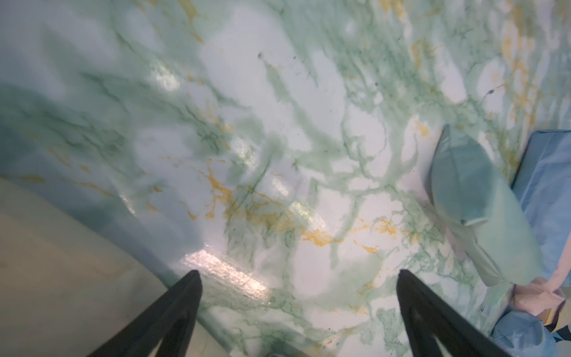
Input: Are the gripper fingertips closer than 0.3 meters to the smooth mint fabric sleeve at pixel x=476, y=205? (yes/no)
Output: Yes
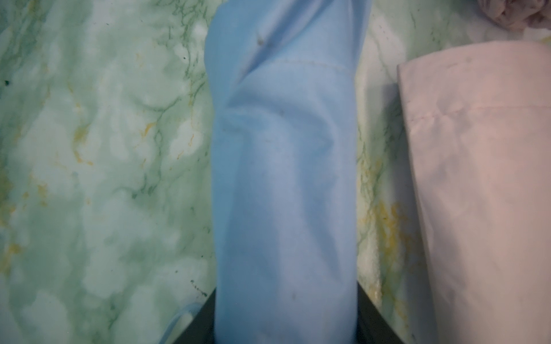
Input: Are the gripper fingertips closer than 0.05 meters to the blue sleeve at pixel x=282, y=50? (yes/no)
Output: No
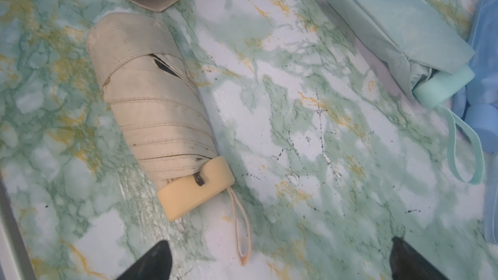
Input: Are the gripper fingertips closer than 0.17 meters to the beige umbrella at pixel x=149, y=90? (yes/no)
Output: Yes
